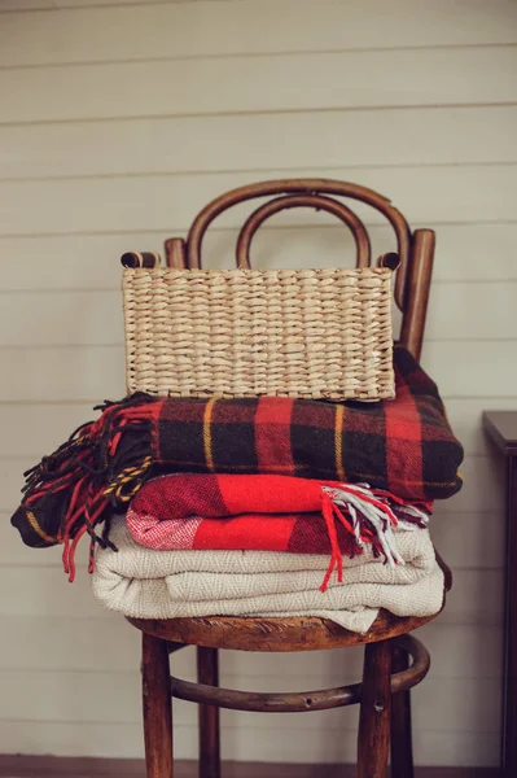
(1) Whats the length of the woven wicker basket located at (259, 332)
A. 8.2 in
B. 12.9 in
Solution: B
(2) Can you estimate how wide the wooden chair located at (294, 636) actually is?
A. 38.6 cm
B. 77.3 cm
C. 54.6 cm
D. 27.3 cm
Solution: A
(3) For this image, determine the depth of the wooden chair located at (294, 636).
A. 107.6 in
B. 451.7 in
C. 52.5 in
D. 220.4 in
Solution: C
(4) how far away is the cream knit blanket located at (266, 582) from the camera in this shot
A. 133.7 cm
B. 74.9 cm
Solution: A
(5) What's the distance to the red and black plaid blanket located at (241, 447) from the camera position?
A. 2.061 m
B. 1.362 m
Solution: B
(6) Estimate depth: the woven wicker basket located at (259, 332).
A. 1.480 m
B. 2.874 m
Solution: A
